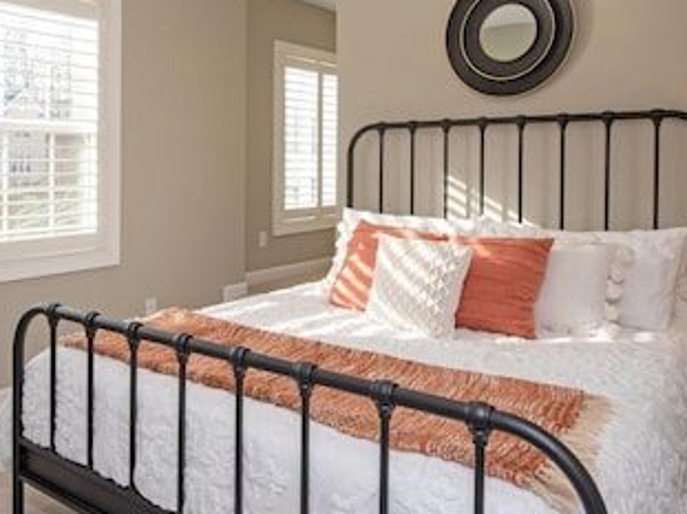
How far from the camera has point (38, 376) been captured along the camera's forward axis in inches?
89.6

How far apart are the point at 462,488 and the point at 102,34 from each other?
3.19 meters

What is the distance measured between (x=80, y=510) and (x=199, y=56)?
2991mm

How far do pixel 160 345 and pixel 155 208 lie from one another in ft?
7.03

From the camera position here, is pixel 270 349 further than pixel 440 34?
No

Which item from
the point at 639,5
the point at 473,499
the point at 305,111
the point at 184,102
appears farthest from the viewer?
the point at 305,111

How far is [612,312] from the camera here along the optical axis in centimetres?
275

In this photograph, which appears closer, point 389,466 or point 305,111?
point 389,466

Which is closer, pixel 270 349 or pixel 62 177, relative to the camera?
pixel 270 349

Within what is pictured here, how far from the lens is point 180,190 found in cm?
427

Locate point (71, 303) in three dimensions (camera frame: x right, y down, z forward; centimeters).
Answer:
(-150, 25, 372)

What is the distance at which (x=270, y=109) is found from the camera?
208 inches

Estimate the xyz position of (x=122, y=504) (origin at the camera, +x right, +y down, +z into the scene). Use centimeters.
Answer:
(-65, 71, 206)

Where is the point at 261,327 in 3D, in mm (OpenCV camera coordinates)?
(-314, 256, 2603)

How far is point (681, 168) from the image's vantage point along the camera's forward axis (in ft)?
10.1

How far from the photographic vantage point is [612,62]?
3182mm

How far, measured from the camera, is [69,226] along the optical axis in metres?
3.64

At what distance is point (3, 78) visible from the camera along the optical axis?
3205 millimetres

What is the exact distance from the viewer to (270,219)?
17.6ft

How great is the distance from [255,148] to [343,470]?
3.88 m

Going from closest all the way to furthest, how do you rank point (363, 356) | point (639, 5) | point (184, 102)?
1. point (363, 356)
2. point (639, 5)
3. point (184, 102)

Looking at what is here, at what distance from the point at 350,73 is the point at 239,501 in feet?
9.06

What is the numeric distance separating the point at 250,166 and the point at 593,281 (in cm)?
303
